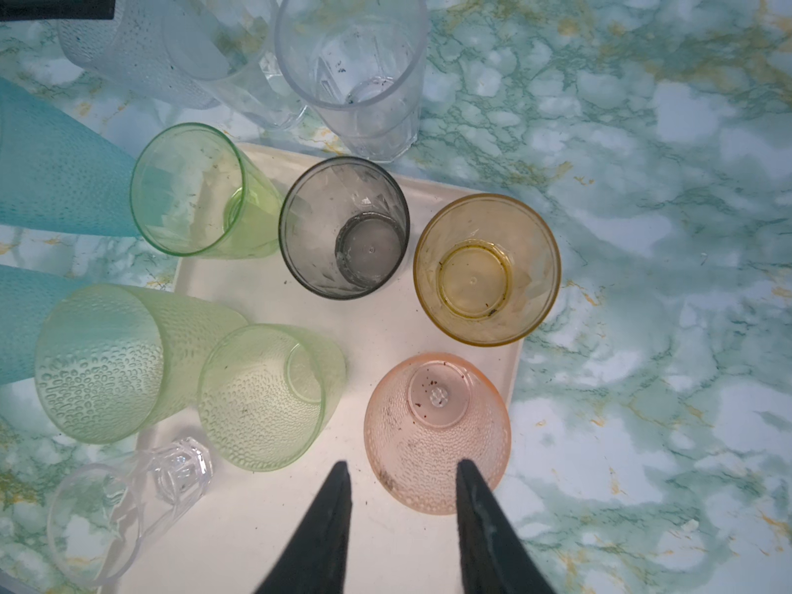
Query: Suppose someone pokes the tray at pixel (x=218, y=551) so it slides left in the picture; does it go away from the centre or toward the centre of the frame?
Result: Away from the centre.
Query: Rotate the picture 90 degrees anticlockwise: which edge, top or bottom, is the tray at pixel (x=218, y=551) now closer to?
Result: Bottom.
